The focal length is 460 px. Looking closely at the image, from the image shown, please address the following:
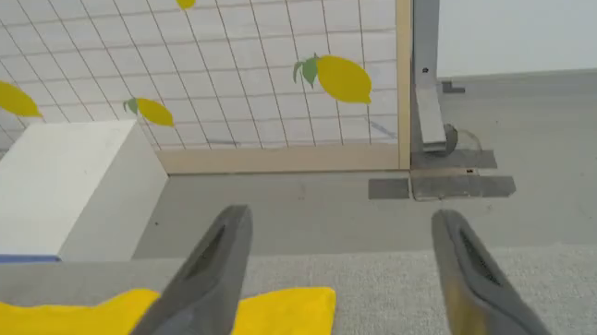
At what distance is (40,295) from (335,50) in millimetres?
504

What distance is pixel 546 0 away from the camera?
77.9 cm

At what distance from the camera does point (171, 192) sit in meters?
0.913

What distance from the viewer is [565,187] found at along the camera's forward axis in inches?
28.76

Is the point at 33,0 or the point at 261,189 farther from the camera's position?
the point at 261,189

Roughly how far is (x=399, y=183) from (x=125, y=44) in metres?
0.506

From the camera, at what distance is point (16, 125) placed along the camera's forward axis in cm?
89.3

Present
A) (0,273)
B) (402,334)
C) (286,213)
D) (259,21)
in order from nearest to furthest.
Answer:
(402,334), (0,273), (259,21), (286,213)

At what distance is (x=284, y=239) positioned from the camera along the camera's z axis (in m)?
0.770

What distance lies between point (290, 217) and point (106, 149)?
1.092 ft

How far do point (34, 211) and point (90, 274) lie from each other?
44.4 cm

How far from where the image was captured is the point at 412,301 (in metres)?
0.261

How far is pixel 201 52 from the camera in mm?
718

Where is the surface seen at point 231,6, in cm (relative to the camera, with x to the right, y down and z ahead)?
(-9.4, -22.8, 65.8)

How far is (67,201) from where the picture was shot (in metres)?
0.711

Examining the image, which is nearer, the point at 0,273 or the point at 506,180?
the point at 0,273

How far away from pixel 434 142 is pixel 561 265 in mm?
514

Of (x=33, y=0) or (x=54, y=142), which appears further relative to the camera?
(x=54, y=142)

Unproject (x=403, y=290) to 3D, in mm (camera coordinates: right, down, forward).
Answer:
(63, 74, 269)

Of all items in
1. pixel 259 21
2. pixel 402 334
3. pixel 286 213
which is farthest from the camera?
pixel 286 213

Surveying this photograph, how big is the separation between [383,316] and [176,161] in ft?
2.339

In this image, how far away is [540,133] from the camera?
830 mm

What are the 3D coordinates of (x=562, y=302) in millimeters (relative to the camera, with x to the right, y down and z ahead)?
(148, 76, 244)
